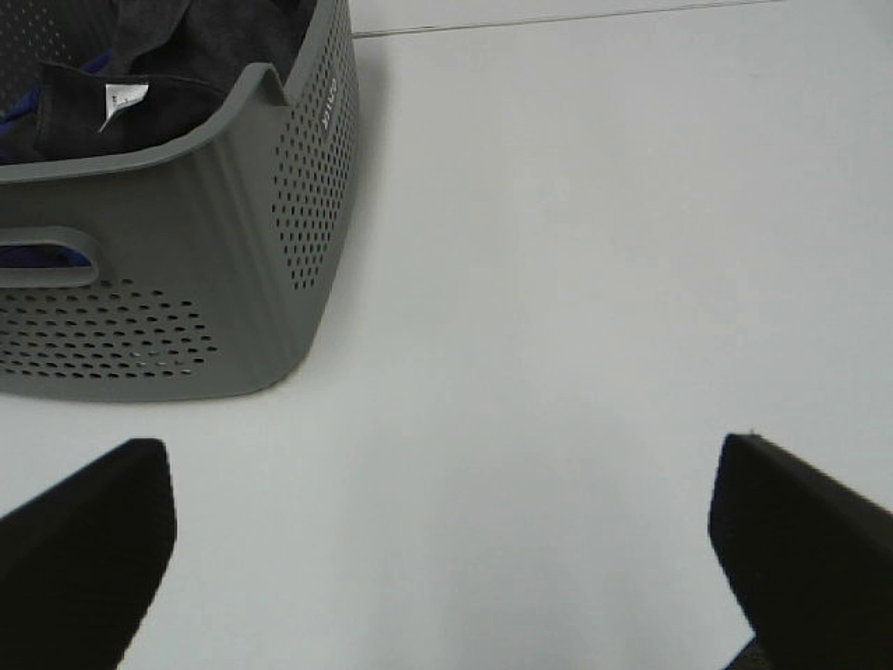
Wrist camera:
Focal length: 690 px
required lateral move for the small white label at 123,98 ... left
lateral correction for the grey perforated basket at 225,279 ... left
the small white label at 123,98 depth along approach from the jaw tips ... 354 mm
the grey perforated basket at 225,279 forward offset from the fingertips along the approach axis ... 222 mm
